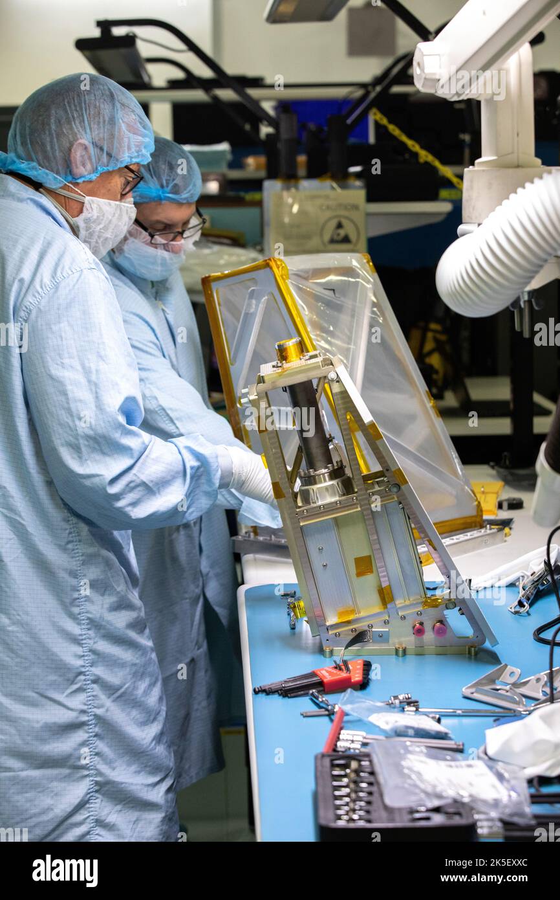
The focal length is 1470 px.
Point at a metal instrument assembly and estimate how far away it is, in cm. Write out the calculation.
Pixel: (356, 519)
Endpoints: (278, 344), (418, 652)
Span in pixels = √((418 − 278)² + (652 − 344)²) = 338 px
Physical span ≈ 49.0 cm
Distance from the camera = focal length × physical span / span in pixels = 1470 × 49.0 / 338 = 213.1 cm
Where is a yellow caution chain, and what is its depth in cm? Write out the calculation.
Pixel: (416, 147)
Endpoints: (371, 110), (462, 186)
Span in pixels = √((462 − 371)² + (186 − 110)²) = 119 px
Physical span ≈ 33.3 cm
Distance from the camera = focal length × physical span / span in pixels = 1470 × 33.3 / 119 = 411.4 cm
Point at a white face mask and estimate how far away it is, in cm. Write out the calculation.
Pixel: (101, 221)
Endpoints: (50, 189), (124, 234)
Span in pixels = √((124 − 50)² + (234 − 189)²) = 87 px
Physical span ≈ 13.3 cm
Distance from the camera = focal length × physical span / span in pixels = 1470 × 13.3 / 87 = 224.7 cm
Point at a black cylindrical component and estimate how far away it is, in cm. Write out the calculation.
Pixel: (315, 428)
Endpoints: (300, 382), (321, 468)
Span in pixels = √((321 − 300)² + (468 − 382)²) = 89 px
Physical span ≈ 13.1 cm
Distance from the camera = focal length × physical span / span in pixels = 1470 × 13.1 / 89 = 216.4 cm
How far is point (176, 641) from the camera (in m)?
2.695
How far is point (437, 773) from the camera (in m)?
1.753
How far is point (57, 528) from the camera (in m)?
2.101
